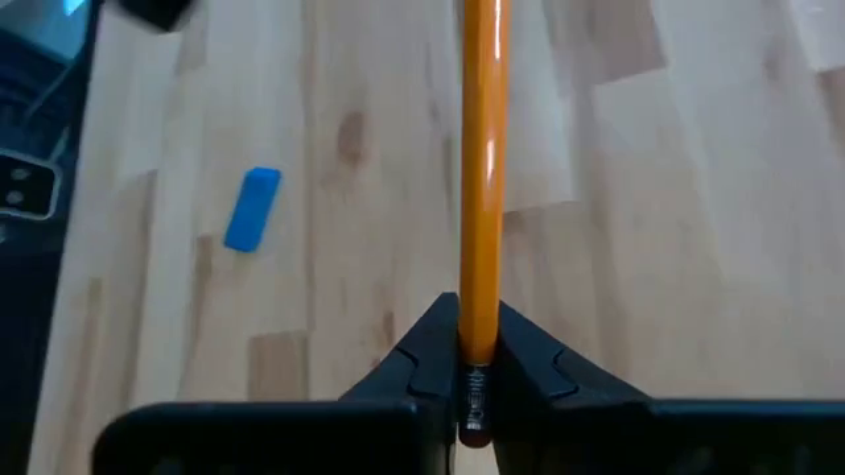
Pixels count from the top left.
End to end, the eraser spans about 0.049 m.
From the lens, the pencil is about 0.072 m away.
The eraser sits 0.239 m from the camera.
